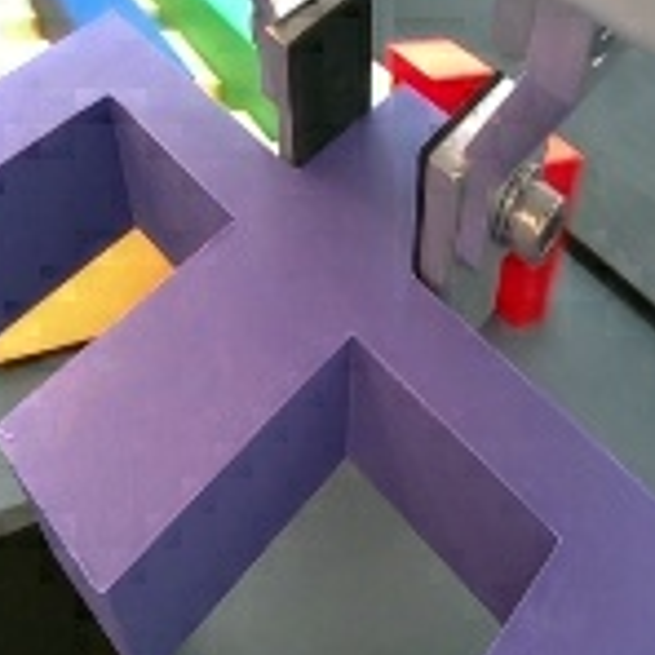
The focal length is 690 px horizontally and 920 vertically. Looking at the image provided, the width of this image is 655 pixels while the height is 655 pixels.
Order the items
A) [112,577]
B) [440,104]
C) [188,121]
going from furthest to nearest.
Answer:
[440,104], [188,121], [112,577]

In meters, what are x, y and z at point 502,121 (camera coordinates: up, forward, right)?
(0.024, 0.111, 0.028)

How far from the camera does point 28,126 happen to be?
0.503 ft

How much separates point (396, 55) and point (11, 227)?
0.171m

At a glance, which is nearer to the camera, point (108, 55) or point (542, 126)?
point (542, 126)

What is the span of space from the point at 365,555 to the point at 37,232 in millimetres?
137

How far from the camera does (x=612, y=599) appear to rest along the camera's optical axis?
9.9cm

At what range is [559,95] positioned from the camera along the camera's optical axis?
105 millimetres

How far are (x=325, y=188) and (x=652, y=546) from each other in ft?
0.262

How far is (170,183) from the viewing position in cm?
15.4

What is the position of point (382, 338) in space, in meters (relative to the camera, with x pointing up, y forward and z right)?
(-0.002, 0.124, 0.010)

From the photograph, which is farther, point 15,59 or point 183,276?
point 15,59

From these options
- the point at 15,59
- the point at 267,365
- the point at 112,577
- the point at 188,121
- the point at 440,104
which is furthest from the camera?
the point at 15,59

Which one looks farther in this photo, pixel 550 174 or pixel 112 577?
pixel 550 174

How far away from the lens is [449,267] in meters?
0.127

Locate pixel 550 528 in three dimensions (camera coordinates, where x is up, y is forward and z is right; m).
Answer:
(-0.024, 0.105, 0.035)

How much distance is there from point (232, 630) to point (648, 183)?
0.296 m

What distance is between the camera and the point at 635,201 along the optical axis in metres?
0.382

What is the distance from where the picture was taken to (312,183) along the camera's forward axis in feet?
0.474

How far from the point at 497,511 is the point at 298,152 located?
6.8 cm

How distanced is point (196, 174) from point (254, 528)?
56 millimetres

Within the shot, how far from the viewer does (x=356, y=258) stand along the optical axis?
0.134 meters

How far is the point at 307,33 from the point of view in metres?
0.134
